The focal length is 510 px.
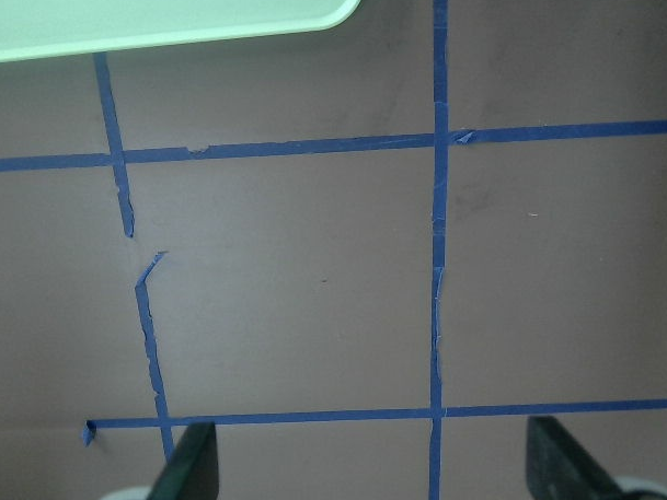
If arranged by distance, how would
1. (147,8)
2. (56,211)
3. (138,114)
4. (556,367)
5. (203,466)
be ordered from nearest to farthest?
(203,466), (147,8), (138,114), (56,211), (556,367)

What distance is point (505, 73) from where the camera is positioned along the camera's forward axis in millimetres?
362

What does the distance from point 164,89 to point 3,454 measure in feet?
1.233

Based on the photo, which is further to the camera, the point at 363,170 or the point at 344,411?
the point at 344,411

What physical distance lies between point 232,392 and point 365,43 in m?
0.306

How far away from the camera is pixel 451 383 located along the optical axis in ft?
1.448

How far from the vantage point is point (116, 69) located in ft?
1.193

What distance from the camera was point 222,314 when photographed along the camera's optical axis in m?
0.424

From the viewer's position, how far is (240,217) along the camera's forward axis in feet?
1.303

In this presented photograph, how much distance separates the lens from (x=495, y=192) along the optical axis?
0.389 metres

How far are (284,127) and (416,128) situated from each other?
0.098 m

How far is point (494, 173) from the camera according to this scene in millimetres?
384

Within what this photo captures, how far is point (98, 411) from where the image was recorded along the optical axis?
1.494 ft

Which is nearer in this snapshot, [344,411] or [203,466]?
[203,466]

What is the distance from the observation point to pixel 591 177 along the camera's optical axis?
384 mm

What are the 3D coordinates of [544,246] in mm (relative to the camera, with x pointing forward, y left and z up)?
(402, -167, 3)

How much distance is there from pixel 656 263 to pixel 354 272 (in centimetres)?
24.1

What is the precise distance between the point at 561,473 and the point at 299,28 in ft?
1.000

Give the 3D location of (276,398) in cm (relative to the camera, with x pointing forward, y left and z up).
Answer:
(44.8, 5.0, -13.1)

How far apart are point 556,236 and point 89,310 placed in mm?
385

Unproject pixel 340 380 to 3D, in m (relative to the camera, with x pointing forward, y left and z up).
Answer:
(0.442, -0.006, -0.113)

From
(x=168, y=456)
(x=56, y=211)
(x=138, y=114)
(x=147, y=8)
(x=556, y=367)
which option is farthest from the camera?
(x=168, y=456)

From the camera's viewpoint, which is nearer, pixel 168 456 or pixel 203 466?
pixel 203 466
